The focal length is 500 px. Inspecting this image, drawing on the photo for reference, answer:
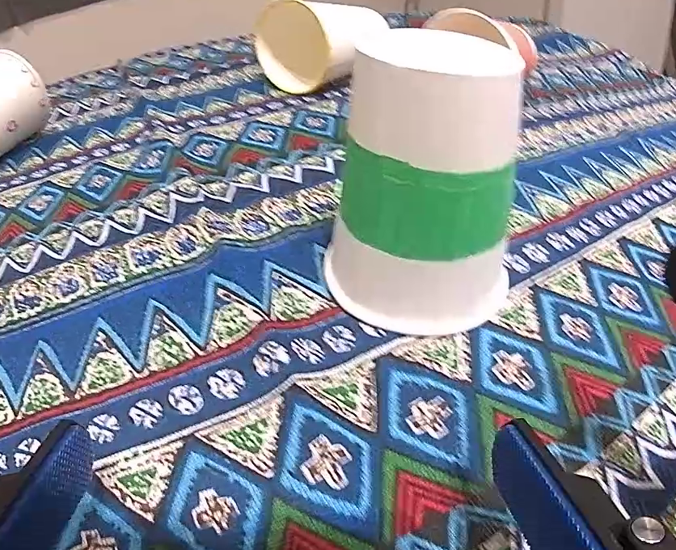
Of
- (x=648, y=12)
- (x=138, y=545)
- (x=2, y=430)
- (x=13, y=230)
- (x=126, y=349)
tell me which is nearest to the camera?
(x=138, y=545)

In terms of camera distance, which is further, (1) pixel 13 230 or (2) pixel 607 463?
(1) pixel 13 230

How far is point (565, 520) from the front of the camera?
0.076 m

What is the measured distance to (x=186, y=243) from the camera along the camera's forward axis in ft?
0.681

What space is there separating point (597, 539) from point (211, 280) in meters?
0.161

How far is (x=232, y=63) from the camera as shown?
0.405 m

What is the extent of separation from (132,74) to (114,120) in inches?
3.60

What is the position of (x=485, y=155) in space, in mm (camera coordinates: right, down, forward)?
(43, -34, 137)

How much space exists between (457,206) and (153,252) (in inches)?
5.07

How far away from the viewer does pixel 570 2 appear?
2.553 ft

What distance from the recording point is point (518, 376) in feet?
0.515

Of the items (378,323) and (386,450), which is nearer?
(386,450)

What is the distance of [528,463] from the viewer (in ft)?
0.307

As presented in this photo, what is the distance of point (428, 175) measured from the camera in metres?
0.139

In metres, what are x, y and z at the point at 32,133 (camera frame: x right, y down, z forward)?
(-0.223, -0.107, 0.309)

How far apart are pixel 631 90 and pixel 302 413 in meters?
0.456

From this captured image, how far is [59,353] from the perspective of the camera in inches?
6.31

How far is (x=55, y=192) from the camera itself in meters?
0.249

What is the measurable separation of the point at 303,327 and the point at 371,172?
0.059m

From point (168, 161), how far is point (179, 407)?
164 mm

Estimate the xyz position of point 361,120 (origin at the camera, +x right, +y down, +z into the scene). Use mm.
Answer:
(7, -46, 142)

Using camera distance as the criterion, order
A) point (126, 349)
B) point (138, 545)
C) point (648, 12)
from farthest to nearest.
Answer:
point (648, 12)
point (126, 349)
point (138, 545)

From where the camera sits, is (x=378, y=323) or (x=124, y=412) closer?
(x=124, y=412)
